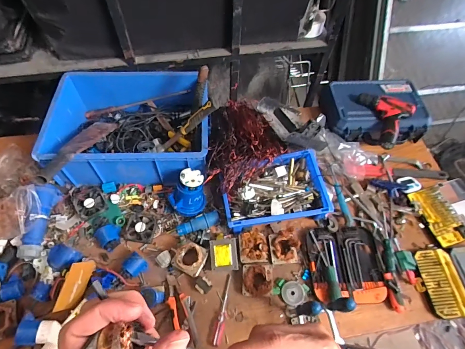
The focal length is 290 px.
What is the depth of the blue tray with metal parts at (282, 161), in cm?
91.3
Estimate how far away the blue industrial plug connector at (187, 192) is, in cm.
87.5
